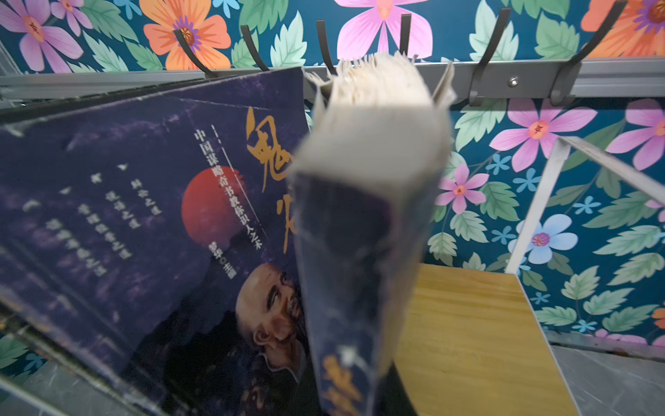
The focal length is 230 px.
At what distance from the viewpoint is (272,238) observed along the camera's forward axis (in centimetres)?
14.6

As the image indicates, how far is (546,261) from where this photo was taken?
374 mm

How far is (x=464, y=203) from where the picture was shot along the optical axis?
0.353m

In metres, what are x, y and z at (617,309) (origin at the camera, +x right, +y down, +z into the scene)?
(0.453, 0.173, 0.391)

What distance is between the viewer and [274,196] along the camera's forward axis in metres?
0.148

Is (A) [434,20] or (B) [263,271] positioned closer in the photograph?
(B) [263,271]

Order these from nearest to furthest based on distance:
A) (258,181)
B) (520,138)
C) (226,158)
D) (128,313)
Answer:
(128,313)
(226,158)
(258,181)
(520,138)

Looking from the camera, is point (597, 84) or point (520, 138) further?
point (520, 138)

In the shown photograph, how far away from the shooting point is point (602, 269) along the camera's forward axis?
36.2 cm

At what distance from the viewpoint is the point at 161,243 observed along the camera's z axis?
90mm

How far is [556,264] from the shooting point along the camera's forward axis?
0.373 m

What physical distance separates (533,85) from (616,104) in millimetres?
117

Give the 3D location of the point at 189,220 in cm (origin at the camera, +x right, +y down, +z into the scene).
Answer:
(-6.7, 0.8, 9.9)

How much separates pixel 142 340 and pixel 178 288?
0.018 metres

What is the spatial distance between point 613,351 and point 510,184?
0.357 m

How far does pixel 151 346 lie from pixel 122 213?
0.048 meters

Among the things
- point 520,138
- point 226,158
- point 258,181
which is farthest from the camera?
point 520,138

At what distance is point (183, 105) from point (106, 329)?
0.080 metres

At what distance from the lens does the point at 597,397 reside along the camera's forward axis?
342 millimetres

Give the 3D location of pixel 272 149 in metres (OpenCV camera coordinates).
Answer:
(-0.046, -0.030, 0.145)

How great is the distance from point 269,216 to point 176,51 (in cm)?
32.0

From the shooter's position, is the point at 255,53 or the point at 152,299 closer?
the point at 152,299

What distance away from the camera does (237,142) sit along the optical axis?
12.0 centimetres
